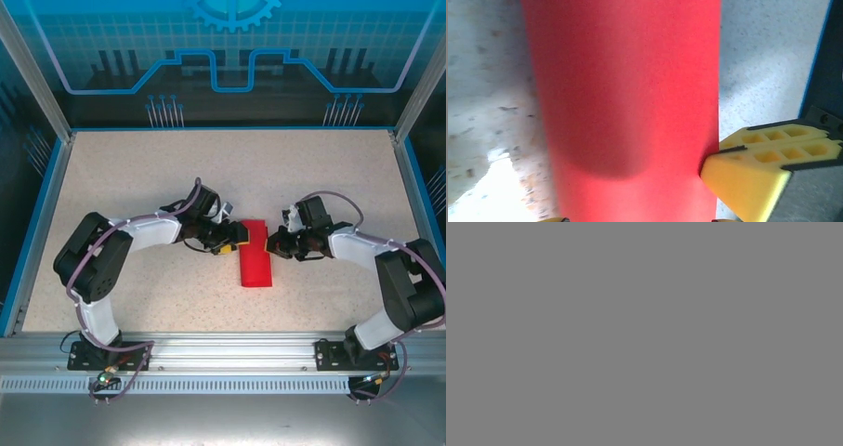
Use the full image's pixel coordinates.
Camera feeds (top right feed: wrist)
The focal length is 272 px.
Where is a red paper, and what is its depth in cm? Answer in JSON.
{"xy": [623, 69], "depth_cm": 9.7}
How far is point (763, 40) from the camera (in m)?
0.27
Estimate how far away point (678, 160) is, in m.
0.13
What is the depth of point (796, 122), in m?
0.16
